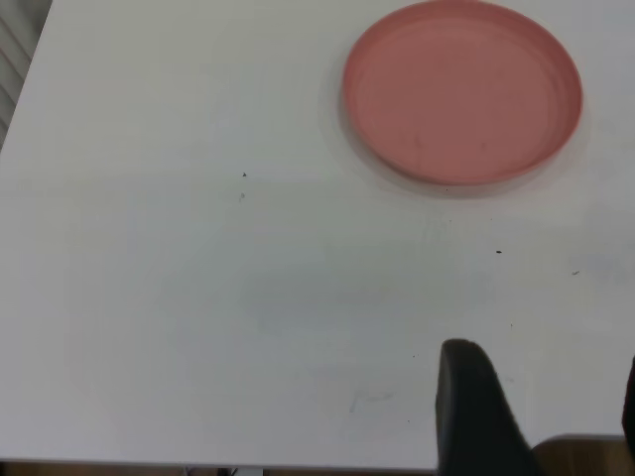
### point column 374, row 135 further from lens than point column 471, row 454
yes

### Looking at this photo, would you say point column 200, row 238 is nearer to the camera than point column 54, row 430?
no

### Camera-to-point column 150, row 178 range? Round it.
about 0.51 m

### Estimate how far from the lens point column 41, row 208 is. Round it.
about 0.50 m

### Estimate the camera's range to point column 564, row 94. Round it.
about 0.52 m

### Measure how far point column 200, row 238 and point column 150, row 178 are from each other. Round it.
about 0.07 m

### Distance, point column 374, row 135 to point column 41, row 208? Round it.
about 0.28 m

